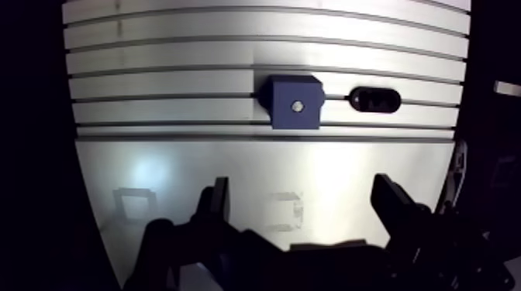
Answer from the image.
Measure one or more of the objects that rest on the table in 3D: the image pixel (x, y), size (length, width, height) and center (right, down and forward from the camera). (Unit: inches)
blue box: [291, 101], [3.8, 3.1, 2.7], [1.9, -2.9, 18.8] in
black oval object: [364, 99], [3.9, 1.7, 1.1], [8.1, -3.2, 19.8] in

